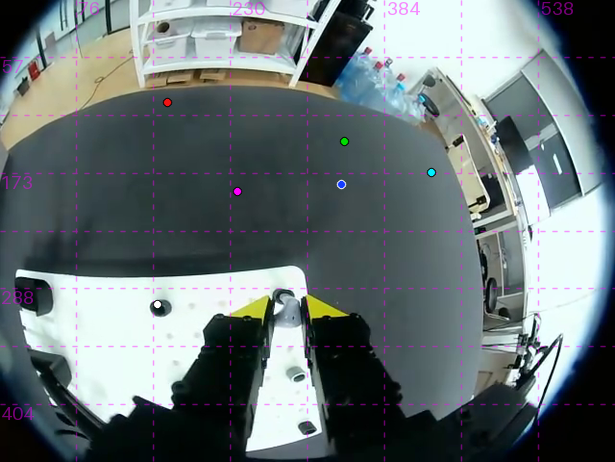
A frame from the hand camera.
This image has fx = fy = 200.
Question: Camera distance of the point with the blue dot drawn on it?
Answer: Roughly 7 inches.

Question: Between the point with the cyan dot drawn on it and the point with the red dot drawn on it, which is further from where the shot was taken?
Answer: The point with the cyan dot drawn on it.

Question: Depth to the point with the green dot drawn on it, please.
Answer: Roughly 8 inches.

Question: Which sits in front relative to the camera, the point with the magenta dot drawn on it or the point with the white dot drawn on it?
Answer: The point with the white dot drawn on it.

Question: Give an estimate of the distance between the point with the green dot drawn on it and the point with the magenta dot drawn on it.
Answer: Roughly 5 inches.

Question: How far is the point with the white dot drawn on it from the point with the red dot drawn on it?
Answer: Roughly 7 inches.

